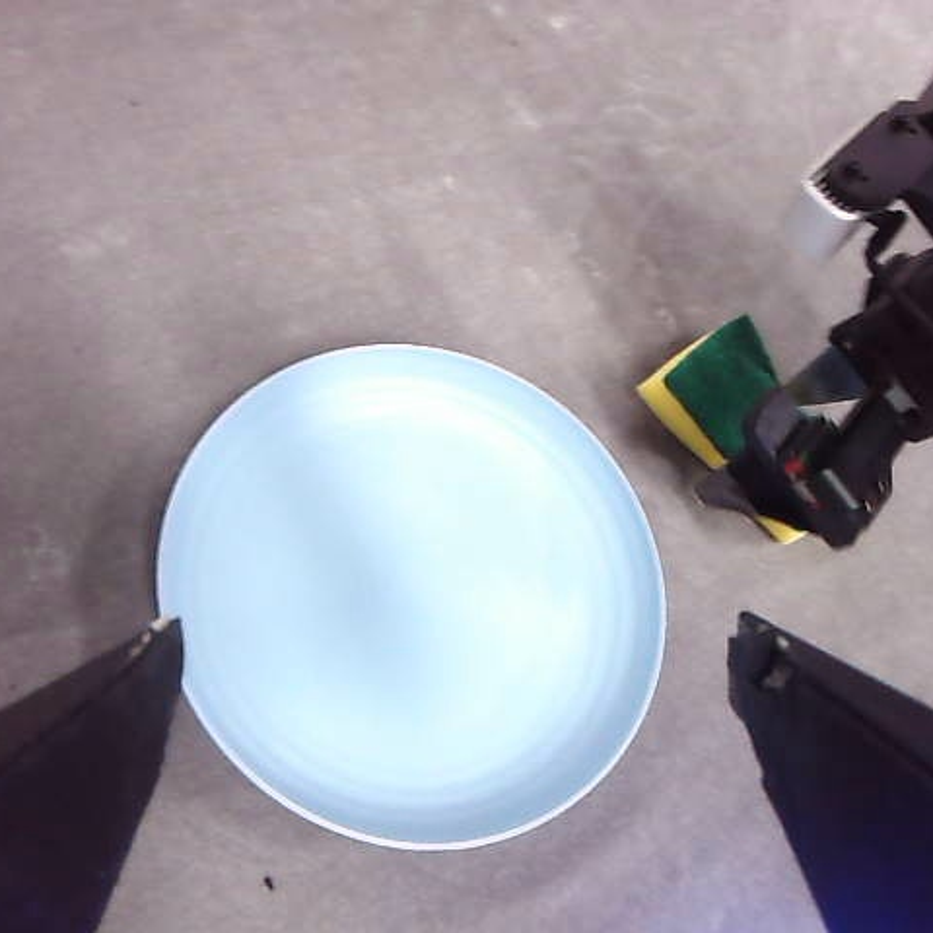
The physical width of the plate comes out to 20 centimetres.
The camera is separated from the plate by 36 centimetres.
